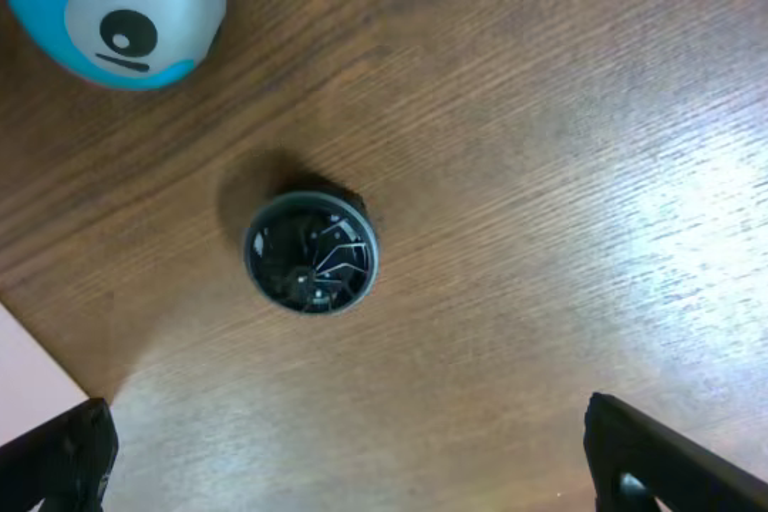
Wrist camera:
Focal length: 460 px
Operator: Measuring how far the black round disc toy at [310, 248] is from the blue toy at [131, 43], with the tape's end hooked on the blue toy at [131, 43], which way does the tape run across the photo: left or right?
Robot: Right
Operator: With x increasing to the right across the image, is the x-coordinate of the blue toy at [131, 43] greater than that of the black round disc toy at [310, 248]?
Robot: No
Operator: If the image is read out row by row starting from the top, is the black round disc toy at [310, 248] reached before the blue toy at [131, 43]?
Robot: No
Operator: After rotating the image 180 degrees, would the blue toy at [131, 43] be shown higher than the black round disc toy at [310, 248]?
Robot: No
